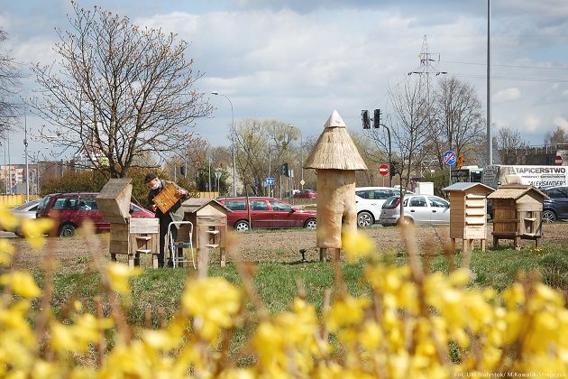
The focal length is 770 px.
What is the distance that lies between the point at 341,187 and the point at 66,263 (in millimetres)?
5307

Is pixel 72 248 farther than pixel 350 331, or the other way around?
pixel 72 248

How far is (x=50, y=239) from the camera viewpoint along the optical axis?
2023 millimetres

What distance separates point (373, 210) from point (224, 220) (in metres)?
17.4

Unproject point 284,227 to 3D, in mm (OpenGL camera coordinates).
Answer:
(17, -1441, -28828)

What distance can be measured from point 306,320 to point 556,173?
4405cm

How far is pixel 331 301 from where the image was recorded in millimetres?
8023

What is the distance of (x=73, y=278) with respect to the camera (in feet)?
31.9

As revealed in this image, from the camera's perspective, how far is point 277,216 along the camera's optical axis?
94.4 ft

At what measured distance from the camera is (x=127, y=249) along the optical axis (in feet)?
40.7

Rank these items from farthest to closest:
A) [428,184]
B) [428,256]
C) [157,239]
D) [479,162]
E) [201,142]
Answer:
[479,162]
[428,184]
[201,142]
[157,239]
[428,256]

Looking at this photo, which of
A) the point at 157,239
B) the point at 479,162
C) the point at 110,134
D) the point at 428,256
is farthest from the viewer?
the point at 479,162

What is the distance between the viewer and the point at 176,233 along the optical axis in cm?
1368

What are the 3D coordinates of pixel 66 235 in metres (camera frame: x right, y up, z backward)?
(-7.31, -1.56, -25.75)

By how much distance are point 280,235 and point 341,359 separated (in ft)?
61.4

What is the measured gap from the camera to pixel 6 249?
2.04 metres

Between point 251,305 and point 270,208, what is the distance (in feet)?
69.7

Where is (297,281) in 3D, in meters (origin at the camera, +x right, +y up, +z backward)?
(0.04, -0.28, -2.37)

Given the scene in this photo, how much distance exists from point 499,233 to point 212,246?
6076 mm

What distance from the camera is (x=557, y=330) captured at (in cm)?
165

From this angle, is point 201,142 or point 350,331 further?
point 201,142

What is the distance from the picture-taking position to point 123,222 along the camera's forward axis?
1241 cm
